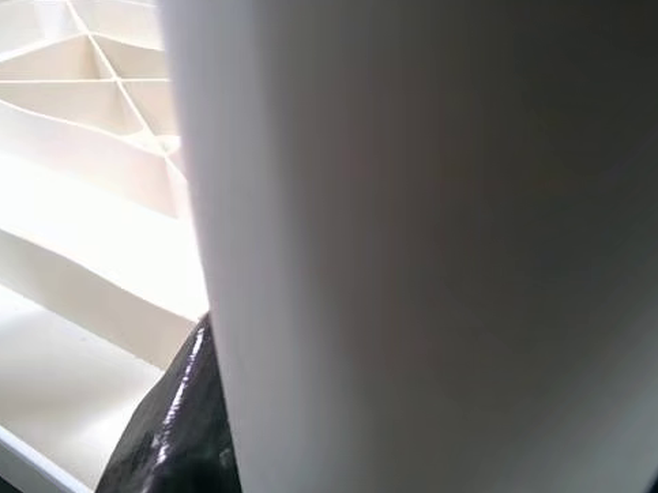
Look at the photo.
Could you estimate how far the leg seen at (447, 217) is from the camera, in inches? 2.0 inches
how far away is the spot at (96, 104) from the camera in this shot
Measure in inches. 10.7 inches
Find the real distance, not the image one, between the spot at (604, 4) and the leg seen at (447, 217). Measure in inches. 0.8 inches
So is the spot at (437, 138) further from the camera than 4.6 inches, would you say? Reply YES or NO. NO
Tell me whether the spot at (2, 98) is closer to the camera than the spot at (236, 98). Reply YES or NO. NO
Give me the range from the camera to the spot at (566, 48). Measure in inches. 1.7 inches
